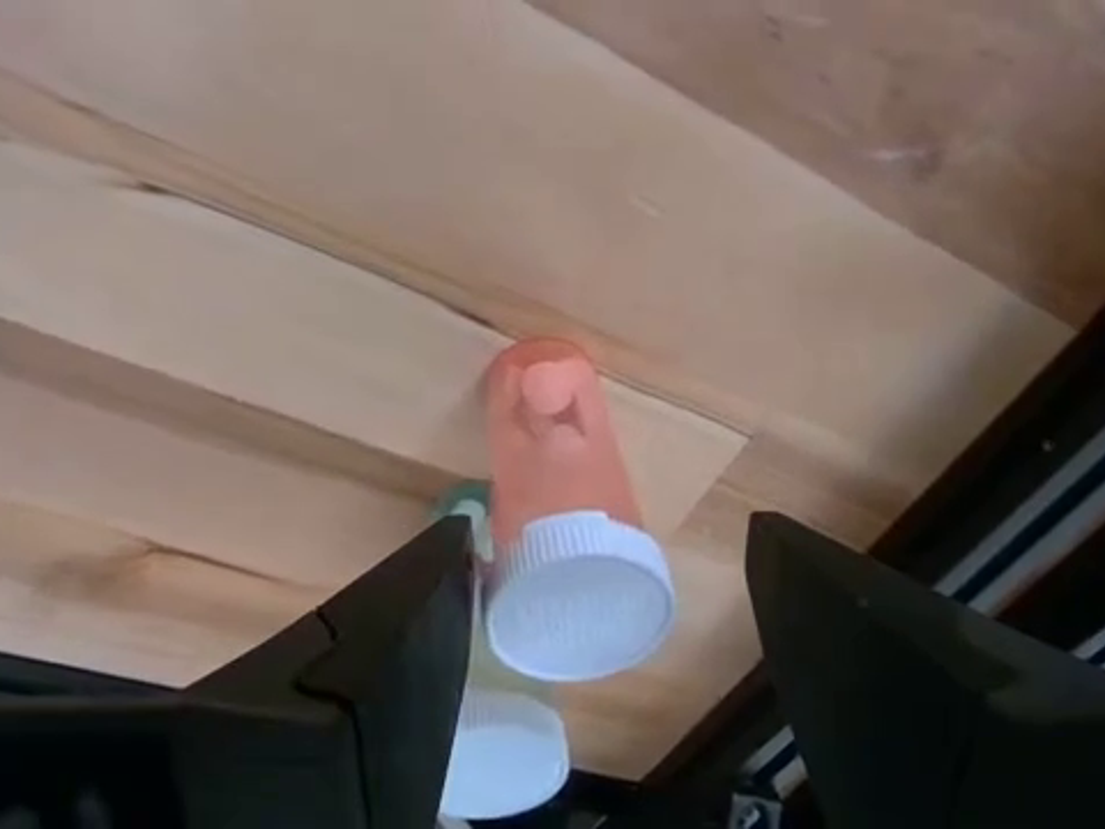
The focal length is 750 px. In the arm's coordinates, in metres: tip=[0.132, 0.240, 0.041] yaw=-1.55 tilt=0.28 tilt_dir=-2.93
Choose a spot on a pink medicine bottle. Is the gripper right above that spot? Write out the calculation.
Pink medicine bottle: at (578, 590)
Spot straight below the gripper: (624, 540)
Error right in the picture ≈ -0.008 m
Error up in the picture ≈ 0.001 m
Picture right, in the arm's axes = (cos(yaw), sin(yaw)) = (cos(-1.55), sin(-1.55)) = (0.021, -1.000)
Picture up, in the arm's axes = (-sin(yaw), cos(yaw)) = (1.000, 0.021)
Move = error right × picture right + error up × picture up = -0.008 × (0.021, -1.000) + 0.001 × (1.000, 0.021) = (0.001, 0.008) m
Goal = tip + move = (0.132, 0.240) + (0.001, 0.008) = (0.133, 0.248) m
Distance to move = √(0.001² + 0.008²) = 0.008 m
Lined up (within 0.02 m)? 0.008 < 0.02, so yes
